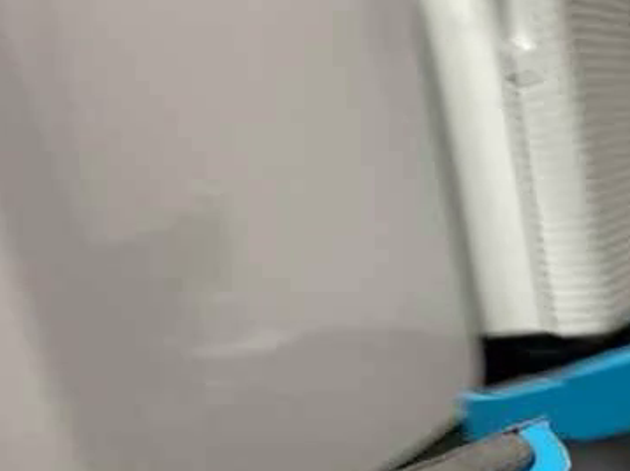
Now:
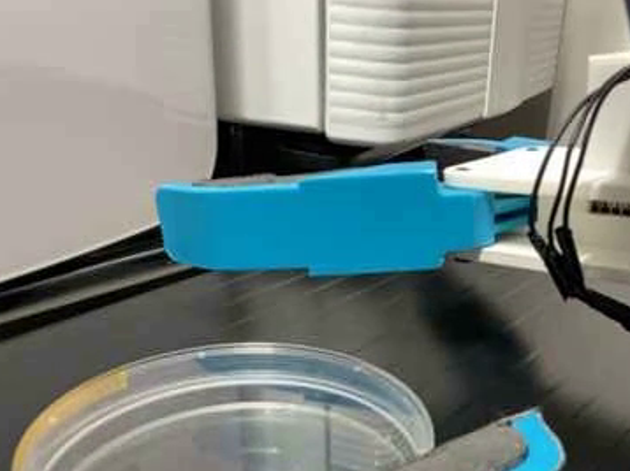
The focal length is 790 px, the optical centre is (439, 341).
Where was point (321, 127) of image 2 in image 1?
[549, 329]
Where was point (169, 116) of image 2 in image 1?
[444, 345]
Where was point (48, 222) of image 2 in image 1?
[380, 435]
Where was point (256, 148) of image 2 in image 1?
[499, 353]
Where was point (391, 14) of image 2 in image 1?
[591, 239]
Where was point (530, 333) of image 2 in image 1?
out of view
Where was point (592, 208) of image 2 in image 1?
out of view
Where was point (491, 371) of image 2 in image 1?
out of view
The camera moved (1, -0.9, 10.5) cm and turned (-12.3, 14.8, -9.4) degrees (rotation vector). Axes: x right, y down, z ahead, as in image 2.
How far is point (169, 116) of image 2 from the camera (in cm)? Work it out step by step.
Same point in image 1: (444, 345)
Lens distortion: small
Without the rotation = (444, 345) rotated by (12.3, -14.8, 9.4) degrees = (247, 153)
Shift in x = 247 - 169 = 78 px
Pixels from centre = 247 - 439 = -192 px
Depth = (focal length × move right - pixels from centre × move ahead) / shift = (790 × 1 - (-192) × 10.5) / 78 = (790 - (-2016)) / 78 = 2806 / 78 = 36.0 cm
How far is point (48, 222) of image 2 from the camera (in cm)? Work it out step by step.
Same point in image 1: (380, 435)
Lens distortion: small
Without the rotation = (380, 435) rotated by (12.3, -14.8, 9.4) degrees = (165, 236)
Shift in x = 165 - 48 = 117 px
Pixels from centre = 165 - 439 = -274 px
Depth = (focal length × move right - pixels from centre × move ahead) / shift = (790 × 1 - (-274) × 10.5) / 117 = (790 - (-2877)) / 117 = 3667 / 117 = 31.3 cm
